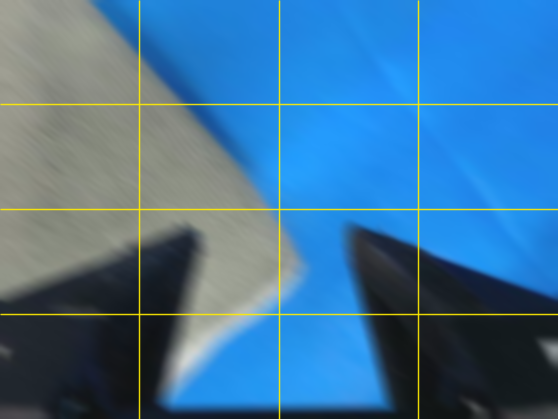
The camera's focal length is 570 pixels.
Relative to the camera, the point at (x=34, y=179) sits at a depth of 23cm.
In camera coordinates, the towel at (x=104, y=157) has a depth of 23cm.
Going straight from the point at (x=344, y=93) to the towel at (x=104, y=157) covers 11cm.
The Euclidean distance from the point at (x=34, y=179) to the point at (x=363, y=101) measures 15cm.
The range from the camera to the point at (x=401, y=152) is 28cm.
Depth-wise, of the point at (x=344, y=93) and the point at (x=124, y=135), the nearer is the point at (x=124, y=135).
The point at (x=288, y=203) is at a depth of 26cm.
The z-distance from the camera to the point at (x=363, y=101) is 27cm.
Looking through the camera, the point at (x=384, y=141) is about 28cm away.
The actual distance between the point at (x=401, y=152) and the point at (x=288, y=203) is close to 6cm.
